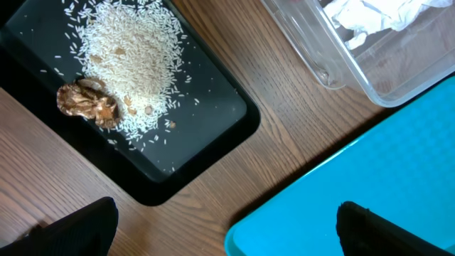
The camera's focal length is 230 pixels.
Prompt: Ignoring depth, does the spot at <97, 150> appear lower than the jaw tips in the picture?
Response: No

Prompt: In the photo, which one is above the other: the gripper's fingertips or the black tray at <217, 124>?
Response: The black tray at <217, 124>

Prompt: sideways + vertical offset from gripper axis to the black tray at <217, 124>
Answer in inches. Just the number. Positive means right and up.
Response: -0.6, -2.1

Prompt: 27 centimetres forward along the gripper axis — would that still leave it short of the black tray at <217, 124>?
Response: No

